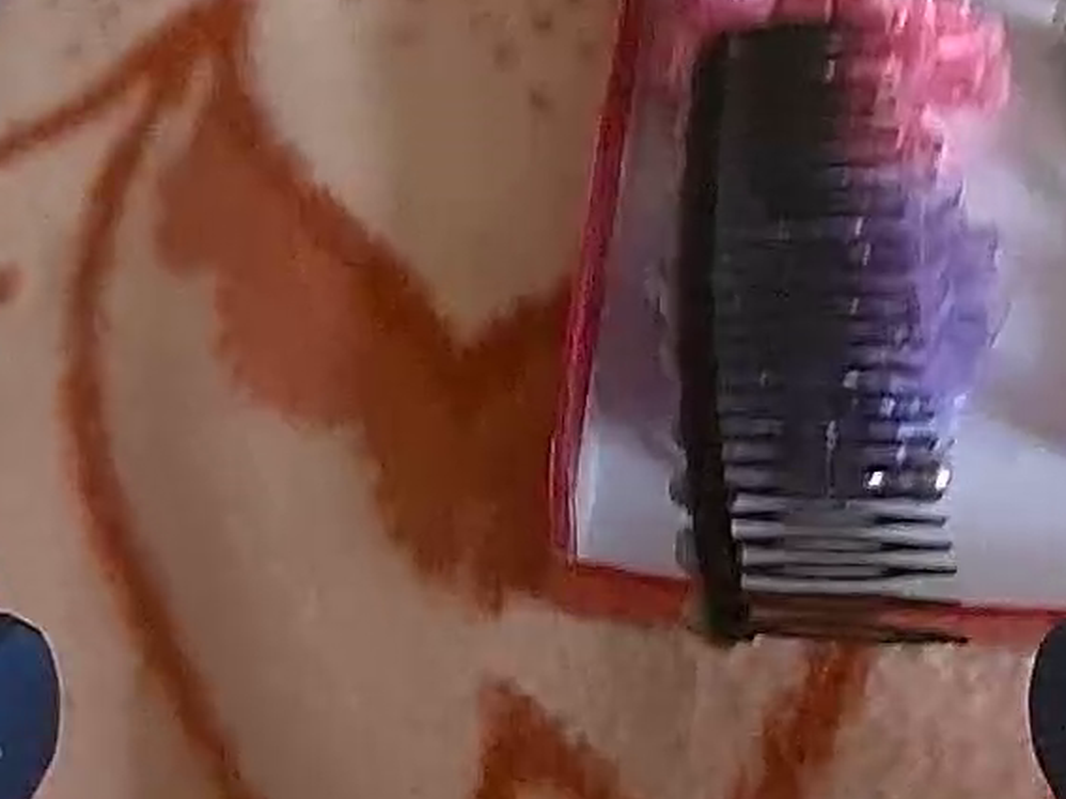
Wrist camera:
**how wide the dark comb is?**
~5.1 centimetres

